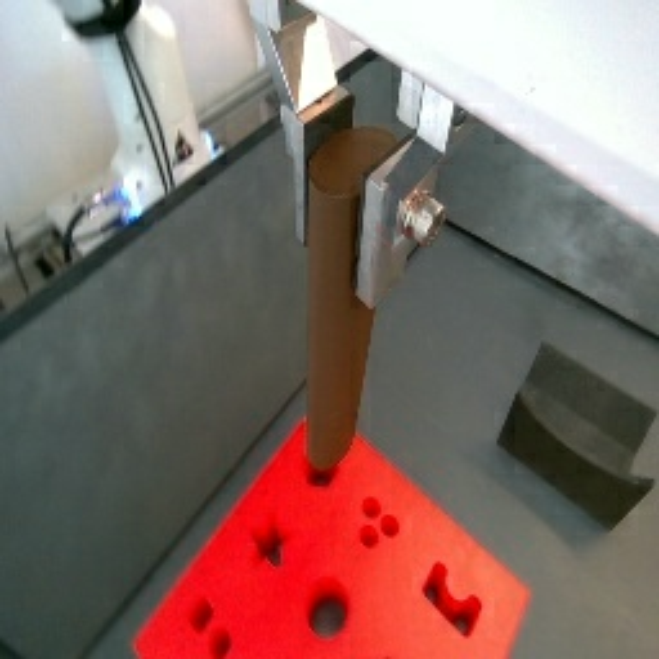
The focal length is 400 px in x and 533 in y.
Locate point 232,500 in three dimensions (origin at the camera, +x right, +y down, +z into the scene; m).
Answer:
(-0.095, 0.135, 0.431)

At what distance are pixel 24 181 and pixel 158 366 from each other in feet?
1.732

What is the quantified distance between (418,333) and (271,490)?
0.259m

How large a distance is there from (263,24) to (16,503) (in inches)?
14.89

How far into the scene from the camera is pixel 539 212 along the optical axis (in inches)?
22.56

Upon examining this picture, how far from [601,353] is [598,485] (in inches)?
6.97

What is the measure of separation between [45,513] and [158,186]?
0.360m

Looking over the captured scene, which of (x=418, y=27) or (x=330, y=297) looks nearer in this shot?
(x=418, y=27)

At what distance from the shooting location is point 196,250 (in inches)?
17.14

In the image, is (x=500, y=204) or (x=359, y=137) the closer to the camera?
(x=359, y=137)

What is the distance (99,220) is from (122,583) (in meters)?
0.428

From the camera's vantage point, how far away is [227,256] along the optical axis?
1.488ft

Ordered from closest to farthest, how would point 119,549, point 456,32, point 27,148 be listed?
point 456,32, point 119,549, point 27,148

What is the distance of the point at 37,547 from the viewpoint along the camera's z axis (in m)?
0.348

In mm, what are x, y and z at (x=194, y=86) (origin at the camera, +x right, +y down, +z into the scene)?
(-279, -405, 877)

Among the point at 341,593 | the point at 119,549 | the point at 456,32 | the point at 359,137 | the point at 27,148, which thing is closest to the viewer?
the point at 456,32

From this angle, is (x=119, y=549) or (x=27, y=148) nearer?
(x=119, y=549)

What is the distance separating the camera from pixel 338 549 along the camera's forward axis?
35.0cm

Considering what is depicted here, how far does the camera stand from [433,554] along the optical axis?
344 mm

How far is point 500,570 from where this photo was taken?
13.17 inches

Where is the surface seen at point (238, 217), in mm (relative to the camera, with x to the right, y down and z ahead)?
(-96, -99, 462)

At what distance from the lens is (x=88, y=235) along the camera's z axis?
61.9 cm

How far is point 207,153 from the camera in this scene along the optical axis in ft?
2.089
